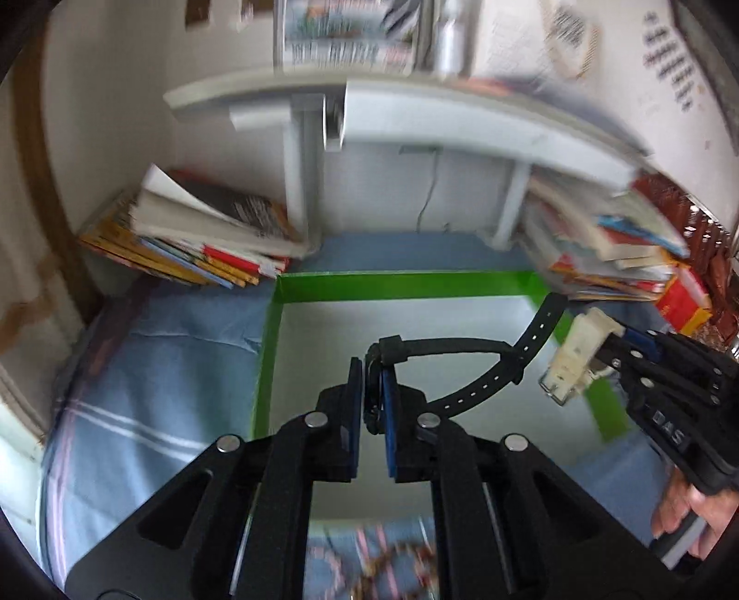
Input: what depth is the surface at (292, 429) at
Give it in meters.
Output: about 0.072 m
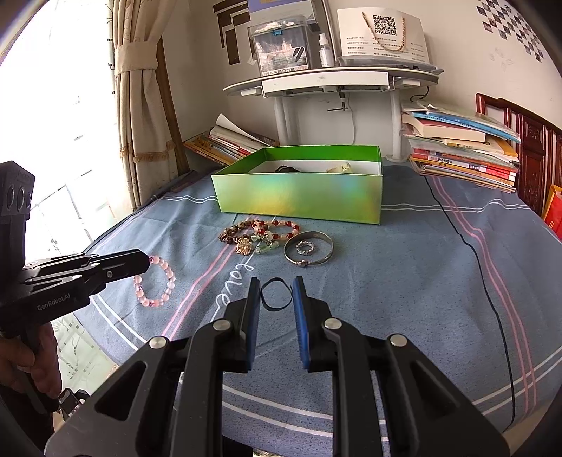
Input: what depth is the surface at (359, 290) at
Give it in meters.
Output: about 0.196 m
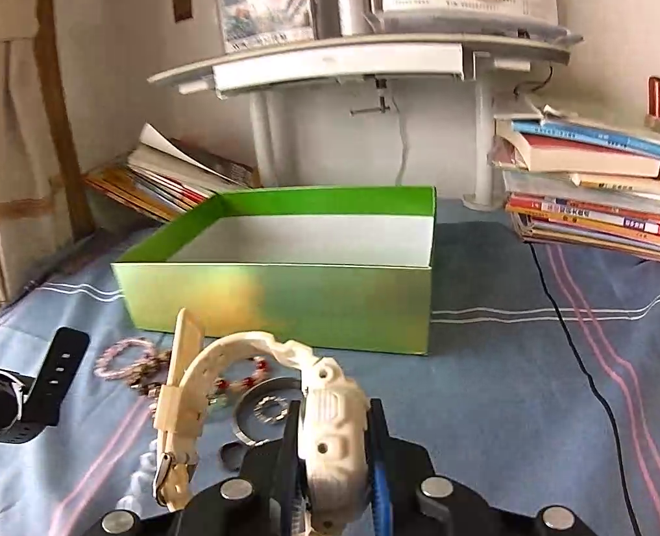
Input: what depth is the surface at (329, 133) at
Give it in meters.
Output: about 0.658 m
